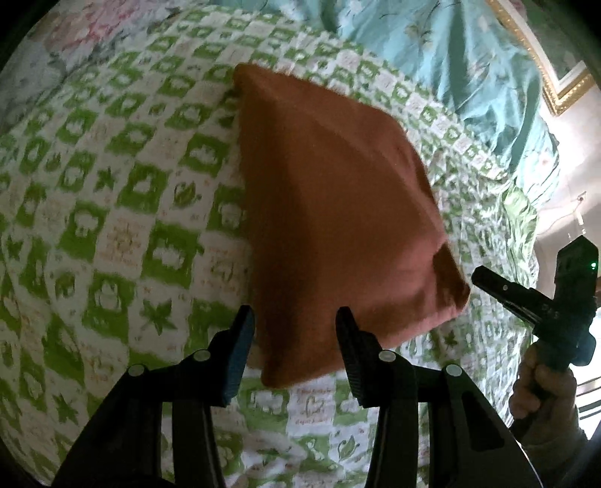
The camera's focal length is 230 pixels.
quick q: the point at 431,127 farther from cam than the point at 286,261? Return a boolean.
true
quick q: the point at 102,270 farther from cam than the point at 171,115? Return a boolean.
false
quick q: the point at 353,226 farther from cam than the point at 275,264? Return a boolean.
true
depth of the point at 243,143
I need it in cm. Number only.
16.4
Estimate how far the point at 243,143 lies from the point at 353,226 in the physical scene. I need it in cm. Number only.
10.6
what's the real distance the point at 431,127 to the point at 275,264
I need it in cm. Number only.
46.1
